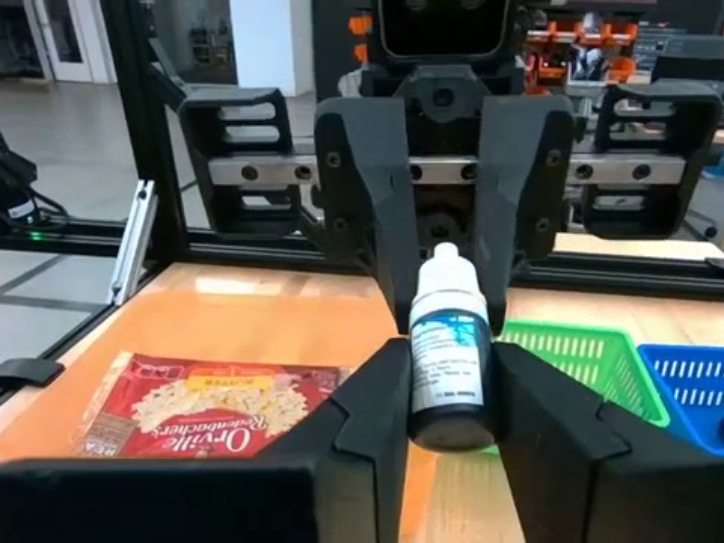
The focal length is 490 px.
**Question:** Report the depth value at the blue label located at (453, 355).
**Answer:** 9.1 cm

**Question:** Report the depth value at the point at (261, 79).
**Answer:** 485.9 cm

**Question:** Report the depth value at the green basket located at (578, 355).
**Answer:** 40.0 cm

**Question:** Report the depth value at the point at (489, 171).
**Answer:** 13.8 cm

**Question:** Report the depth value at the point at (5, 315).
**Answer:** 211.4 cm

